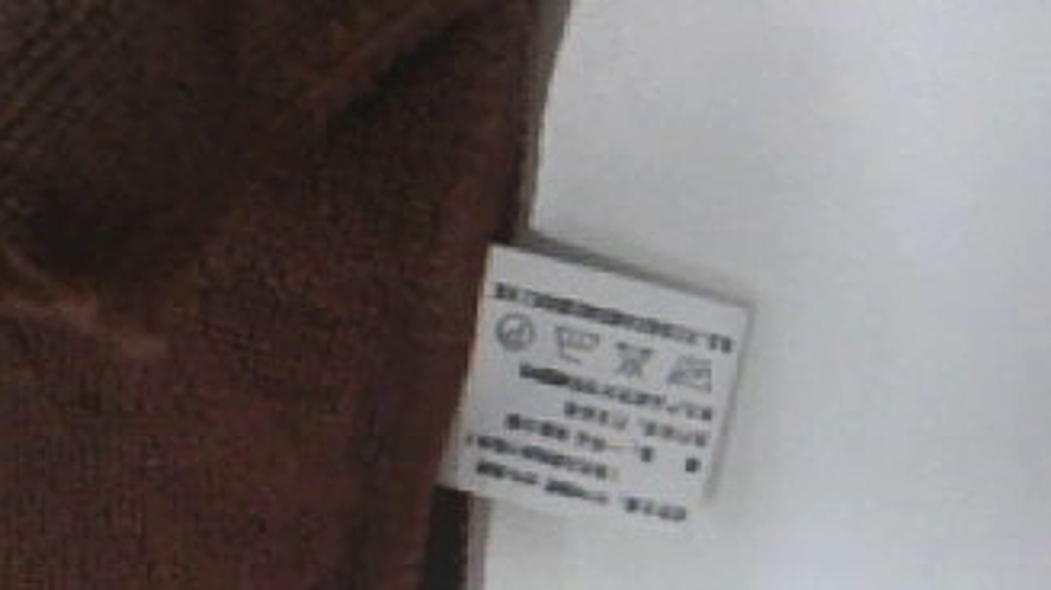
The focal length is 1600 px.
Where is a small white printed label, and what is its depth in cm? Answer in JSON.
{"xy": [604, 376], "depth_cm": 16.0}
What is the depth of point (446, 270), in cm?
15.3
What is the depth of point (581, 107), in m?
0.161
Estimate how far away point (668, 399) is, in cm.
16.2
